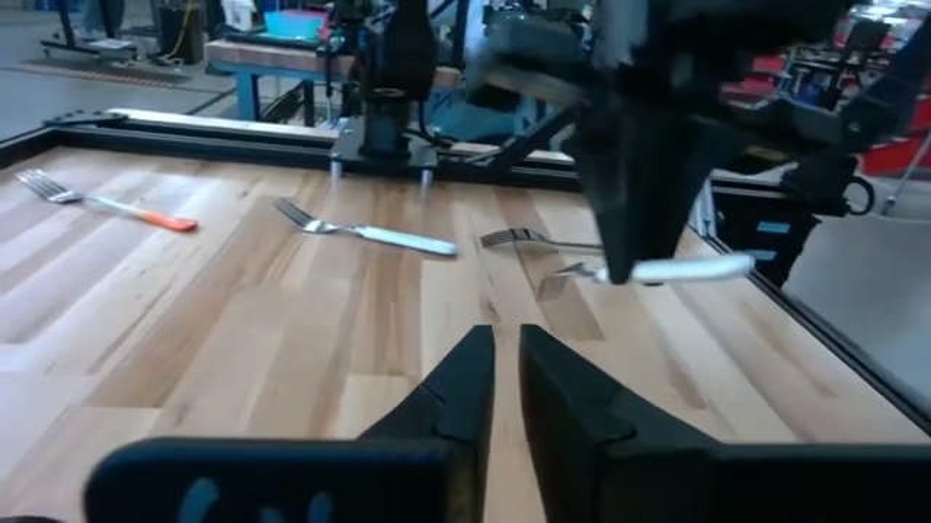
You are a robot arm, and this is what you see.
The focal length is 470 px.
- Looking at this photo, which side of the long handle @ (176,224) holds the white handle @ (425,244), left or right?
= right
- Which direction, as seen by the camera, would carry the long handle @ (176,224) toward the white handle @ (425,244) rather than away from it: right or left?
= right
